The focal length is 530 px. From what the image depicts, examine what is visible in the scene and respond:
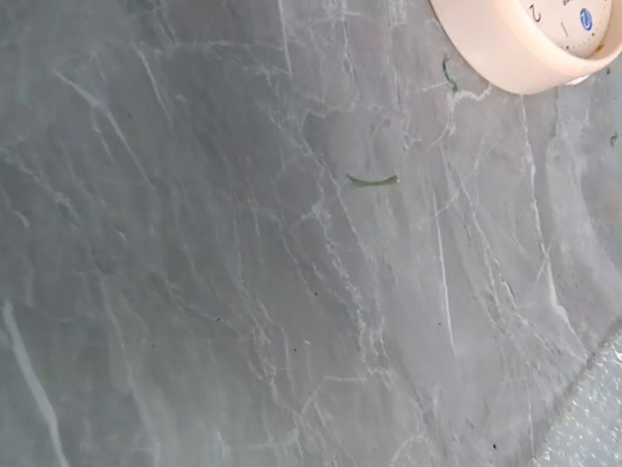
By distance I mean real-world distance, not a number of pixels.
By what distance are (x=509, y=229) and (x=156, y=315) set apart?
167mm

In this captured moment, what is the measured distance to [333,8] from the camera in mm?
216

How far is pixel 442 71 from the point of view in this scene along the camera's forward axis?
0.242 meters

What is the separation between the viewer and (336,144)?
8.24 inches

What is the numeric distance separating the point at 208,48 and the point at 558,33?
157 millimetres

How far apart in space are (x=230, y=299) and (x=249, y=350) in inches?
0.69

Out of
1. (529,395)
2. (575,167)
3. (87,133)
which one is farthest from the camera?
(575,167)

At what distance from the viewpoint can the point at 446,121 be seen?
0.783ft

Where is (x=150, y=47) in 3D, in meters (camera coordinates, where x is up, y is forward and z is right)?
(0.055, 0.181, -0.050)

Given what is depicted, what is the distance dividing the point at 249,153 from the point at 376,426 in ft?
0.351

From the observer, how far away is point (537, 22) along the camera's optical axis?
226 mm

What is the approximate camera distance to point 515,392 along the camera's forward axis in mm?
239

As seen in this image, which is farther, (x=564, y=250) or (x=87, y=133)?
(x=564, y=250)

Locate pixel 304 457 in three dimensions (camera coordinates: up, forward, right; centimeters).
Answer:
(-7.4, 18.7, -0.1)

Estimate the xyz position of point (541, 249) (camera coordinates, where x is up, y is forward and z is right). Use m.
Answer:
(-0.008, 0.261, 0.120)

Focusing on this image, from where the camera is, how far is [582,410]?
0.261 m

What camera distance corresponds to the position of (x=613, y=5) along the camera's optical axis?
25.9 cm

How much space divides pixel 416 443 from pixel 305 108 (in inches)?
5.20

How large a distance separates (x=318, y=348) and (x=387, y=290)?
0.037 metres

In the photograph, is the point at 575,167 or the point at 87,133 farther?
the point at 575,167

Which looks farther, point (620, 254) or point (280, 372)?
point (620, 254)

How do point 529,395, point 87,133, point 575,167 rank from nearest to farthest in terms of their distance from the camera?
1. point 87,133
2. point 529,395
3. point 575,167

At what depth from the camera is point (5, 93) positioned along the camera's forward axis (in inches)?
6.33
